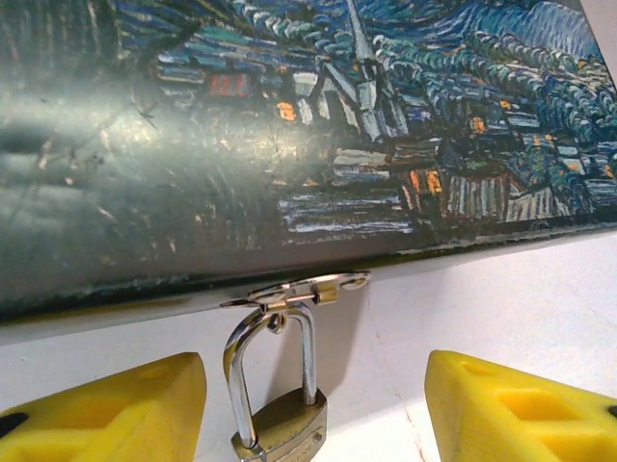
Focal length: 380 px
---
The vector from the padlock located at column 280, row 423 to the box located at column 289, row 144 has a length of 3.3 in.
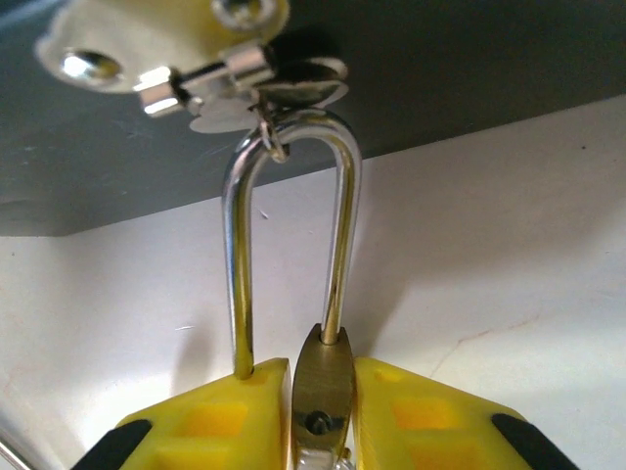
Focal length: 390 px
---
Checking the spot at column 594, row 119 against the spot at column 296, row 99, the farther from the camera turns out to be the spot at column 594, row 119.
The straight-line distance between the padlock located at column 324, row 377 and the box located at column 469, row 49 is 2.7 in.
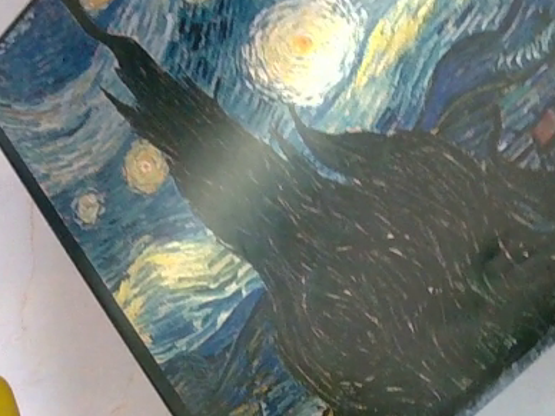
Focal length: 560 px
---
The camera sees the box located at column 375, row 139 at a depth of 5.3 in.
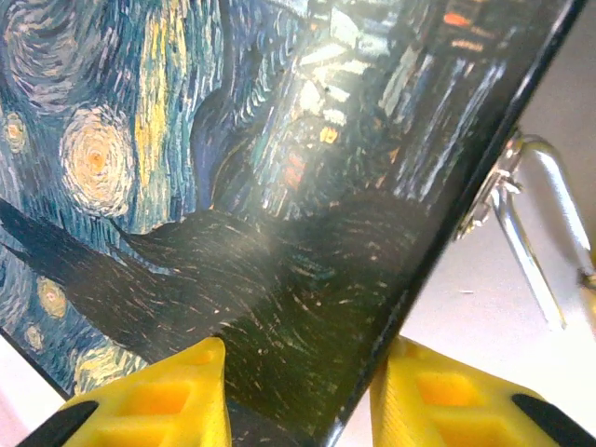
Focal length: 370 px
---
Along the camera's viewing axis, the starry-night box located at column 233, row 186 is 3.0 in out.
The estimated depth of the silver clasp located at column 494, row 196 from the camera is 5.2 in.
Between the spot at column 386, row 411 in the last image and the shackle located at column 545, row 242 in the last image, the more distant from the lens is the shackle located at column 545, row 242 in the last image.
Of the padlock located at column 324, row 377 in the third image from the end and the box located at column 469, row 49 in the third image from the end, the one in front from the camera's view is the box.
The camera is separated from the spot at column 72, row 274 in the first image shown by 1.7 in.
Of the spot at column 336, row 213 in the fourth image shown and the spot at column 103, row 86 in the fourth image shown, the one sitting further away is the spot at column 103, row 86 in the fourth image shown.
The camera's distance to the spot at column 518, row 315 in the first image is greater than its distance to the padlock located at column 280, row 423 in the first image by 3.5 in.
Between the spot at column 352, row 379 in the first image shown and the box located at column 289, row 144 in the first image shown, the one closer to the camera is the box located at column 289, row 144 in the first image shown.
